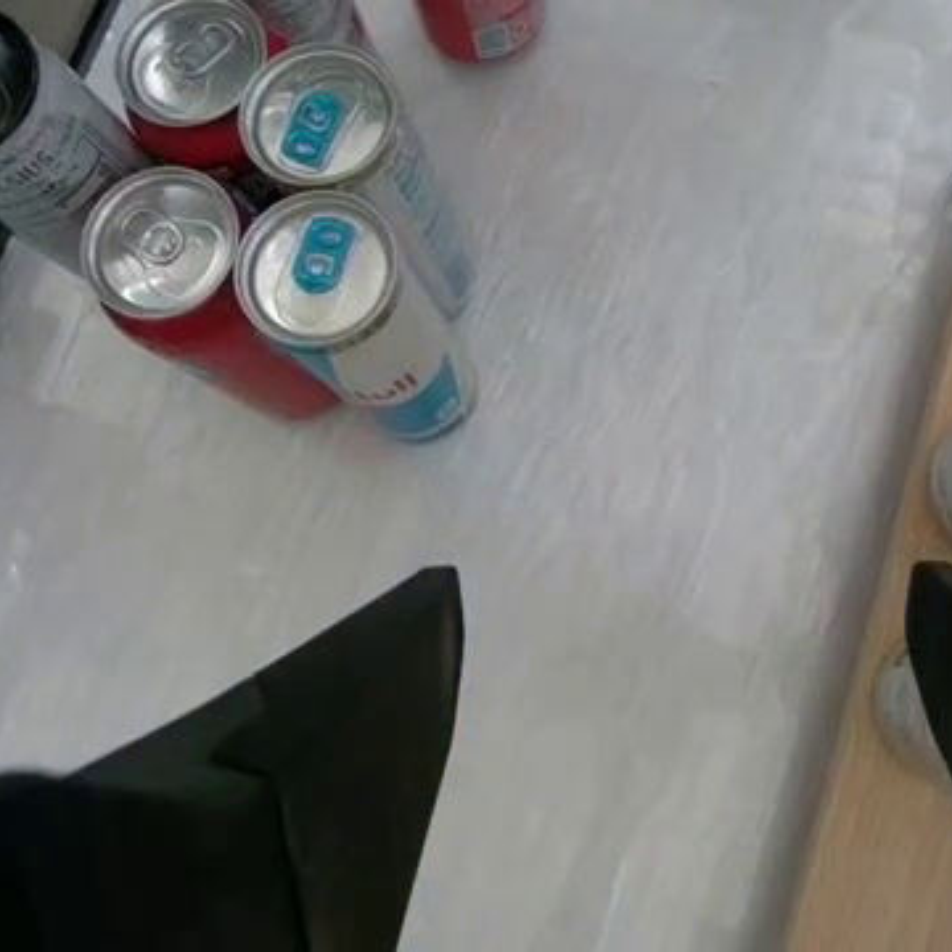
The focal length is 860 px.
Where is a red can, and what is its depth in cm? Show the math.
Position in the image: (159, 249)
Opposite edges: (129, 177), (244, 401)
Span in pixels = √((244 - 129)² + (401 - 177)²) = 252 px
Real span ≈ 9.1 cm
Depth = focal length × real span / span in pixels = 860 × 9.1 / 252 = 31.1 cm
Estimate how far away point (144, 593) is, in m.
0.387
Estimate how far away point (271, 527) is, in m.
0.390
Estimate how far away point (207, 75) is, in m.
0.292
